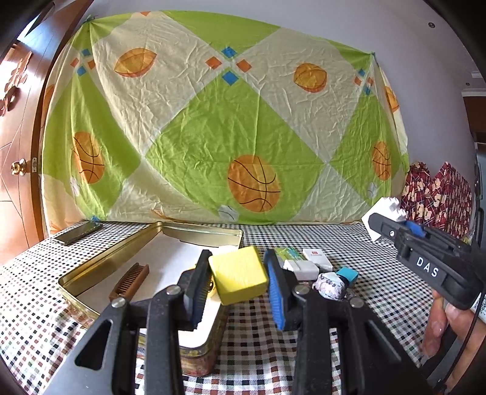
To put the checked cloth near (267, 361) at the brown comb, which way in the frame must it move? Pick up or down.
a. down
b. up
b. up
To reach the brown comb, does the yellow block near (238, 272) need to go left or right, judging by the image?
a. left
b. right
a. left
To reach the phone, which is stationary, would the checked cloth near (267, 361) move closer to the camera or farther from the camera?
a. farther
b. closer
a. farther
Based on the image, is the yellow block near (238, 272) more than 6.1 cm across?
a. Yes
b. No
b. No
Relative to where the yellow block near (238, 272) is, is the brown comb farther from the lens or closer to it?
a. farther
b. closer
a. farther
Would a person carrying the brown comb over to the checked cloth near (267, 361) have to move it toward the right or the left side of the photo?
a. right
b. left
a. right
